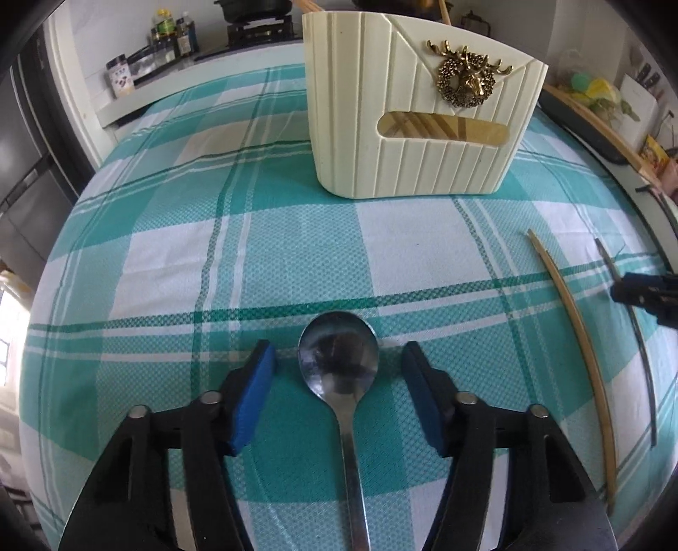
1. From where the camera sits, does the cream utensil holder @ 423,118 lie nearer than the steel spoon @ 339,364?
No.
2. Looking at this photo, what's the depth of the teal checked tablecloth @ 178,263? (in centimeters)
14.9 centimeters.
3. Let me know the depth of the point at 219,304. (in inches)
5.3 inches.
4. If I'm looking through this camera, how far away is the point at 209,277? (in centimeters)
14.3 centimeters.
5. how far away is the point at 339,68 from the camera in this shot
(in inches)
3.9 inches.
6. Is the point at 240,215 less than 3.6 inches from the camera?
No.
